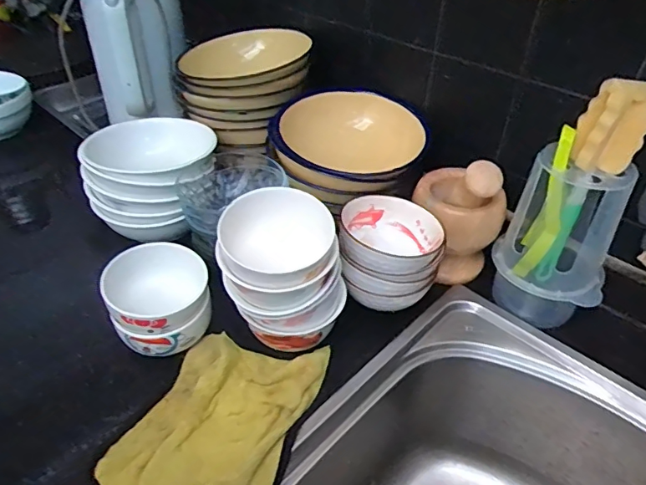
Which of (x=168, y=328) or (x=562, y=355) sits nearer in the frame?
(x=168, y=328)

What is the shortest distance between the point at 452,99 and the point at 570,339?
309 mm

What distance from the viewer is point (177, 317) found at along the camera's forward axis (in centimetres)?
48.7

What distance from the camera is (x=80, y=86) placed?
0.94 metres

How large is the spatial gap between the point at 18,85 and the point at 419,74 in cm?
65.1

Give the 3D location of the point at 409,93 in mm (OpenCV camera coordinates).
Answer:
(123, -212, 733)

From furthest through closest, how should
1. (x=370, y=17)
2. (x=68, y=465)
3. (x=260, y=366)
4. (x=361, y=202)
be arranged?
(x=370, y=17) > (x=361, y=202) > (x=260, y=366) > (x=68, y=465)

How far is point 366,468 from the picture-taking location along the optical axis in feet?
1.89

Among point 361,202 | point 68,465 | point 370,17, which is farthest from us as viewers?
point 370,17

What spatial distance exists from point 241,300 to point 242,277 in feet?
0.12

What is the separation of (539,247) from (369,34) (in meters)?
0.36

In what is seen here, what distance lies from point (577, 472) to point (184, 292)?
1.584 feet

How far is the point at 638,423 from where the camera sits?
0.52 m

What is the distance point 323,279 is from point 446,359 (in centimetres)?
18.3

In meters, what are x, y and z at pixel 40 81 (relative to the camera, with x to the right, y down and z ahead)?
(-0.521, -0.297, 0.918)

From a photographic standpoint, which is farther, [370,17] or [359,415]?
[370,17]

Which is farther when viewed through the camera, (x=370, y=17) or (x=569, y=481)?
(x=370, y=17)

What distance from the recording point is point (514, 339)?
579 mm

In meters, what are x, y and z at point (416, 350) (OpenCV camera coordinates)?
(0.100, 0.116, 0.554)

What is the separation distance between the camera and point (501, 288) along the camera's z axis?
1.986 feet

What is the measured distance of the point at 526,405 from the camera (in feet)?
1.88

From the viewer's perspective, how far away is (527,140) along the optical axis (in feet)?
1.95

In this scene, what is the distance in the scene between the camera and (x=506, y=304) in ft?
1.98
